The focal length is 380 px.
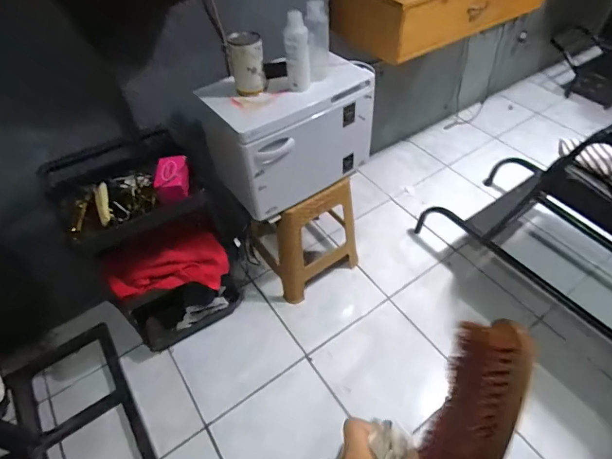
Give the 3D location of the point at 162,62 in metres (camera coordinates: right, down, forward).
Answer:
(-0.395, -0.458, 1.045)

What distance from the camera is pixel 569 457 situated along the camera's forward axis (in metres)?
1.158

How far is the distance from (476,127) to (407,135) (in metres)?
0.403

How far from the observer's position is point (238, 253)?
1.528 meters

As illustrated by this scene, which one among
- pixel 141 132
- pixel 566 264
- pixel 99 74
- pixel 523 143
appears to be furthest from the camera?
pixel 523 143

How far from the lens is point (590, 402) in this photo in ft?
4.124

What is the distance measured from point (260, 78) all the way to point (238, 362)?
0.946 meters

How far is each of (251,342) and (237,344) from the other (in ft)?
0.169

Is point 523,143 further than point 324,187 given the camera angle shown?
Yes

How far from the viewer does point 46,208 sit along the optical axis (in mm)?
1106

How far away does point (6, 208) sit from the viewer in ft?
3.318

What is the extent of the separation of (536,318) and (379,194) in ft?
3.214

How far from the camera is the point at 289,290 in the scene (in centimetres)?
144.6

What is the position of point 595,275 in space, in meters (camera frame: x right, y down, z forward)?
(1.167, 0.186, 1.533)

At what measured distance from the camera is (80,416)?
4.107 ft

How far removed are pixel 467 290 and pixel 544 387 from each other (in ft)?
1.445

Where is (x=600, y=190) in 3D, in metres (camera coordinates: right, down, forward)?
(0.801, -0.106, 1.033)

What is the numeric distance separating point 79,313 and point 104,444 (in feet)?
1.591

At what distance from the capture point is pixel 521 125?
2.164 m

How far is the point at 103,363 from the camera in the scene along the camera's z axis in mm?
1365

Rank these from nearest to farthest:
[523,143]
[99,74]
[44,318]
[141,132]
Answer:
[99,74], [141,132], [44,318], [523,143]

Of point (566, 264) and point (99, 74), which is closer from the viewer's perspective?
point (99, 74)

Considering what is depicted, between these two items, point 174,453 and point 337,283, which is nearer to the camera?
point 174,453
